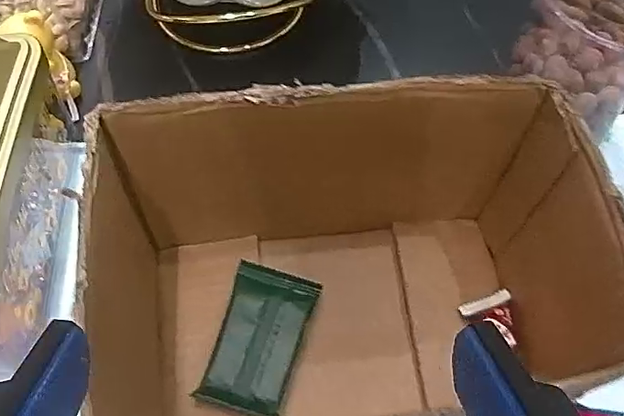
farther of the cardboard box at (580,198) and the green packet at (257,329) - the green packet
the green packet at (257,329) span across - 0.049 m
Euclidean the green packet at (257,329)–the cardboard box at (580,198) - 0.195 m
